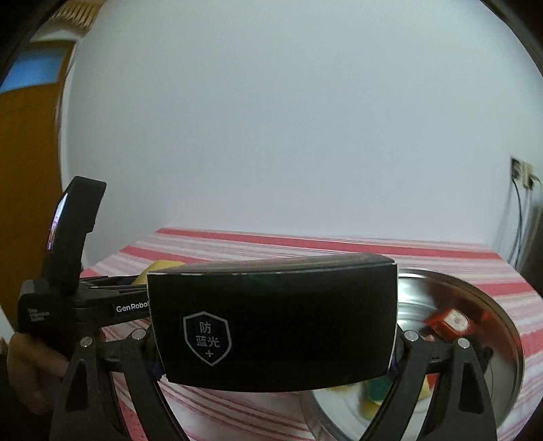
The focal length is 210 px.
I need to know: is the spot at pixel 278,378 nearer the camera than the spot at pixel 383,147 is?
Yes

please estimate depth for the spot at pixel 377,91
Roughly is fine. Reply in plain English.
Looks like 415 mm.

How far does the spot at pixel 216,360 lie from the point of view of this shot? Roughly is fine. Reply in plain English.
About 70 mm from the camera.

The spot at pixel 355,373 is how far from the camera? Roughly is fine. Reply in plain English.
68 mm.

i need the depth for the spot at pixel 220,393
Roughly is fine. Reply in plain English.
Roughly 184 mm from the viewpoint.

Give me the range from the camera to the spot at pixel 353,152. Roughly is fine. Reply in plain English.
Close to 496 mm.

Please estimate how far the spot at pixel 355,373 lies from the spot at pixel 383,147. Roughly is fine. Reply in plain English.
Just about 551 mm.

